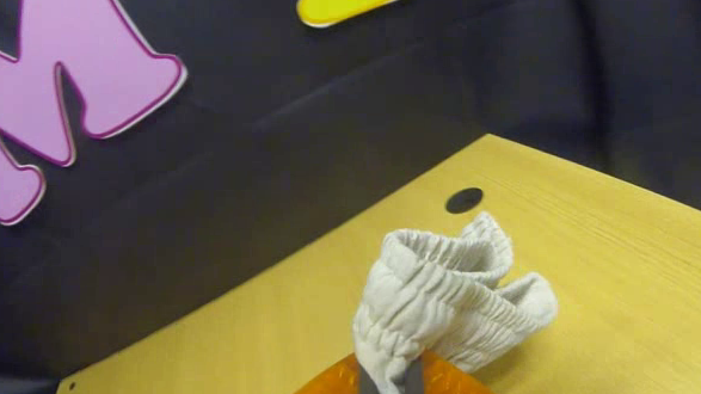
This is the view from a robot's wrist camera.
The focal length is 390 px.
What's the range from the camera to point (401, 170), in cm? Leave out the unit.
59.5
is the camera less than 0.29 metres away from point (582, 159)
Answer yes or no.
no
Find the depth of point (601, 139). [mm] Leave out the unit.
544
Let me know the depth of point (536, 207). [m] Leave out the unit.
0.403
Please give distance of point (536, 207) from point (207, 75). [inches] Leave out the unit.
17.1
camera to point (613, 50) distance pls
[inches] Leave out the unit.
17.4
